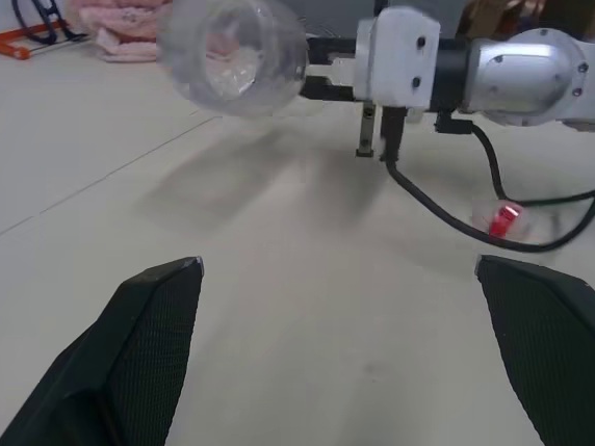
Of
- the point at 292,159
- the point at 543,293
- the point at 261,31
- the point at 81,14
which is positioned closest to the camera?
the point at 543,293

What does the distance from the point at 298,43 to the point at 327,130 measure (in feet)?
0.518

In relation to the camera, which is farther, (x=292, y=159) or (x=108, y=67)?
(x=108, y=67)

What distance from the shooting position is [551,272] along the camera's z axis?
0.263 ft

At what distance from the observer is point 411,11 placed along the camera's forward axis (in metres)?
0.212

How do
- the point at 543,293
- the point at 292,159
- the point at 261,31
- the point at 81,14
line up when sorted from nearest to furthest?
1. the point at 543,293
2. the point at 261,31
3. the point at 292,159
4. the point at 81,14

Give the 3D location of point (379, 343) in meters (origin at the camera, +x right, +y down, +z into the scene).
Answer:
(0.040, 0.059, 0.198)

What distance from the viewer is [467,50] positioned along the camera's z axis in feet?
0.788

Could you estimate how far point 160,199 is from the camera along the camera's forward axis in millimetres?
283

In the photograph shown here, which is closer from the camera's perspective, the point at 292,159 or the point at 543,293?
the point at 543,293

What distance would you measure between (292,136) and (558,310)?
1.081ft

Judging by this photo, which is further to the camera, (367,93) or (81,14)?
(81,14)

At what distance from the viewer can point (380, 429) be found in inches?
6.44

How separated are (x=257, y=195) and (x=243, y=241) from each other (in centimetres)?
5.4

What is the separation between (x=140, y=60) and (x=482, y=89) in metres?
0.429

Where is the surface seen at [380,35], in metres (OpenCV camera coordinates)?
(0.043, -0.097, 0.215)

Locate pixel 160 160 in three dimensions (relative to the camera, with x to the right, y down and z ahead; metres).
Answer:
(-0.107, -0.049, 0.325)

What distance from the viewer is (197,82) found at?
226 millimetres

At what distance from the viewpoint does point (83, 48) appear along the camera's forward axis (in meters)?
0.546

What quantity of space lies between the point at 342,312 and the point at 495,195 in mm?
183

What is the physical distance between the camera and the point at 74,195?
0.276m

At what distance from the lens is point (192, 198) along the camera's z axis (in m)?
0.288

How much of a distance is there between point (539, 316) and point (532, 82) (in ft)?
0.677
